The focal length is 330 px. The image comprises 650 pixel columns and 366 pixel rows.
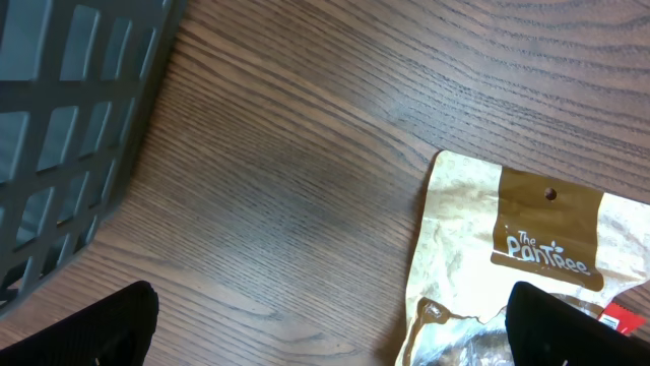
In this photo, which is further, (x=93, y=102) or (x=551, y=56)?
(x=551, y=56)

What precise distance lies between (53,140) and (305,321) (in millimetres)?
199

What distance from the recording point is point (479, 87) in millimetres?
202

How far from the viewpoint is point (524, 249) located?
0.658 feet

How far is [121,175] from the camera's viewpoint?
0.692 feet

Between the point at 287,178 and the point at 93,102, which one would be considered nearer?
the point at 93,102

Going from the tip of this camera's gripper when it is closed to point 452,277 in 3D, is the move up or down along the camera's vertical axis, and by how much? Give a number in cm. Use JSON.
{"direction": "down", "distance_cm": 2.6}

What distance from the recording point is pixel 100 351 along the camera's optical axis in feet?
0.243

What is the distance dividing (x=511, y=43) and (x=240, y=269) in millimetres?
235

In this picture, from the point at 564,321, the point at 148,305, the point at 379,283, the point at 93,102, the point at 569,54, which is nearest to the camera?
the point at 564,321

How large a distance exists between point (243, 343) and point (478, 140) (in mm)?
232

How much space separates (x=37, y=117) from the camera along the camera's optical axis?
110mm

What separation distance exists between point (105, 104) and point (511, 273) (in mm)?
238

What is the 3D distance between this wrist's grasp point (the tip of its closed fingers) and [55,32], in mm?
118

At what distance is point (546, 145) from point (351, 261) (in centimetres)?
14.9

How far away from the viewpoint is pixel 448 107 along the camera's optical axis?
0.677ft

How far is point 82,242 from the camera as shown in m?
0.190

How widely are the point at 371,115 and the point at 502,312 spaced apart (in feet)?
0.483

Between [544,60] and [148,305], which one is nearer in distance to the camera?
[148,305]

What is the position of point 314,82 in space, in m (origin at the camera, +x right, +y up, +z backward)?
(-0.008, 0.064, -0.208)

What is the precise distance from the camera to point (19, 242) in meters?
0.135

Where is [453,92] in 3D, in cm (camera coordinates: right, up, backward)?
(7.9, 5.7, -20.4)

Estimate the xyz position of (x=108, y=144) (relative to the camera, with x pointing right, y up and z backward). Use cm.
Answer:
(-11.0, 2.0, -16.5)

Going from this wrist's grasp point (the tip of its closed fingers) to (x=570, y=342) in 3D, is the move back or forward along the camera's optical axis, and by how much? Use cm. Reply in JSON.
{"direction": "back", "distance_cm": 2.9}

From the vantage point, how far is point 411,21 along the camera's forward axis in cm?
19.5

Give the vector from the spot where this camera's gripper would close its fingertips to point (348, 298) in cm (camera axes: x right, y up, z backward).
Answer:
(1.7, -5.2, -15.1)

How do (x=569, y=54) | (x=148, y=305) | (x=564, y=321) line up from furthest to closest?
1. (x=569, y=54)
2. (x=148, y=305)
3. (x=564, y=321)
